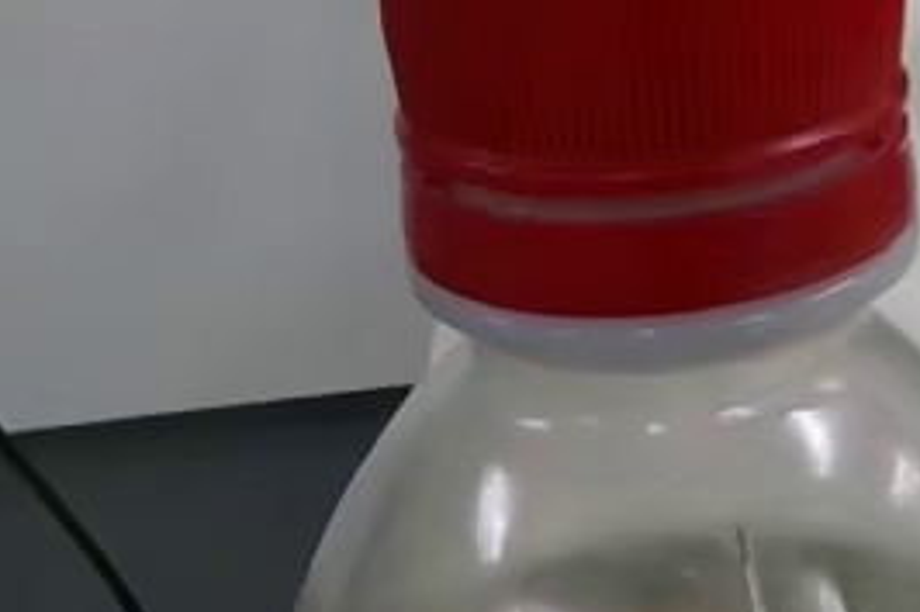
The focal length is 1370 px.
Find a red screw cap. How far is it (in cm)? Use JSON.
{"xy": [648, 57], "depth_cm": 6.8}
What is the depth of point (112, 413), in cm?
203.4
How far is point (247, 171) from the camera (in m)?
1.837
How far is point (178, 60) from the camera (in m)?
1.754
